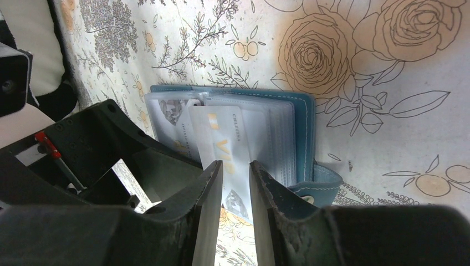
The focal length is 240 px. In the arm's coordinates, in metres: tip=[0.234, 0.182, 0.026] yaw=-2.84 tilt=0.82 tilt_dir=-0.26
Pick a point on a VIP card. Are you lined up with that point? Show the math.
VIP card: pixel (227, 139)
Where the gripper would land, going straight down: (246, 158)
Gap right in the image ≈ -0.017 m
Gap up in the image ≈ 0.009 m
Image right, in the arm's axes = (cos(yaw), sin(yaw)) = (cos(-2.84), sin(-2.84)) = (-0.955, -0.297)
Image up, in the arm's axes = (-sin(yaw), cos(yaw)) = (0.297, -0.955)
Move = gap right × image right + gap up × image up = -0.017 × (-0.955, -0.297) + 0.009 × (0.297, -0.955) = (0.019, -0.004) m
Target = tip + move = (0.234, 0.182) + (0.019, -0.004) = (0.253, 0.178) m
Length of the move = √(0.019² + (-0.004)²) = 0.019 m
Lined up (within 0.02 m)? 0.019 < 0.02, so yes
